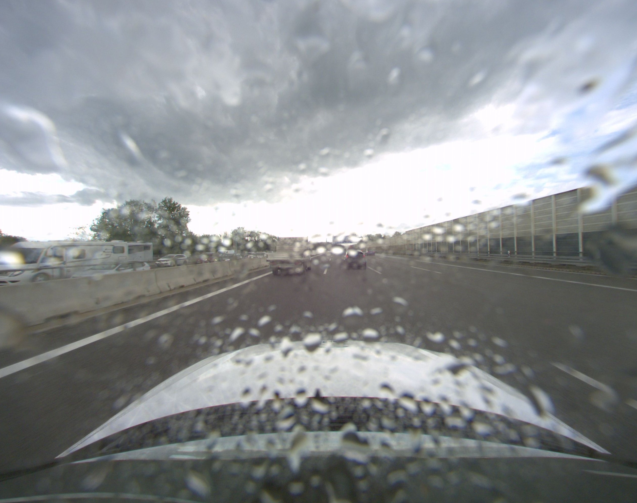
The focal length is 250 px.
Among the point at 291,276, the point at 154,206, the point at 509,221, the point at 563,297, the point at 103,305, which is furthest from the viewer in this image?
the point at 154,206

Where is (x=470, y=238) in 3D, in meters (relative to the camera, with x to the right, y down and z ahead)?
(19.02, -1.59, 30.27)

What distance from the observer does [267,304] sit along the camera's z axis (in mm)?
6918

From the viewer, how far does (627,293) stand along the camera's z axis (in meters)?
7.78

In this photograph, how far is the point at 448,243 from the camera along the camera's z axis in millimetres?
36249

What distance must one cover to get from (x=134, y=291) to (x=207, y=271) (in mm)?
4384

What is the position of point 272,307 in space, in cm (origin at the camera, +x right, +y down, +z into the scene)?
(-122, 147, 665)

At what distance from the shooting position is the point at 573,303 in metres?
6.53

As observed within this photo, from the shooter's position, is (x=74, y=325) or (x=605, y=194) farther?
(x=605, y=194)

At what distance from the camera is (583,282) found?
10356 millimetres

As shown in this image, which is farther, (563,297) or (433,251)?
(433,251)

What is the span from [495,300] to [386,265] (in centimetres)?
1514

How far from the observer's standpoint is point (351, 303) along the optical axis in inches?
270

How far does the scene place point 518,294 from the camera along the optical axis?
25.8 ft

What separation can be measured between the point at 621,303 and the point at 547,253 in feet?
54.0

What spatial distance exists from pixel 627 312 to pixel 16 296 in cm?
1302

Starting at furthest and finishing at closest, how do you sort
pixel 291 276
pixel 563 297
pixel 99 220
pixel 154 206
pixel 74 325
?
pixel 154 206
pixel 99 220
pixel 291 276
pixel 563 297
pixel 74 325

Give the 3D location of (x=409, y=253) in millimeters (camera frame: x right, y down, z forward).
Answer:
(19215, 413, 51436)

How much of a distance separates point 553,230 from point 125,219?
90209 millimetres

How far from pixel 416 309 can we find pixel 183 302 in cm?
650

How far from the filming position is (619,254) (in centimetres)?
1429

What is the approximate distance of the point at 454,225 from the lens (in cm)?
3420
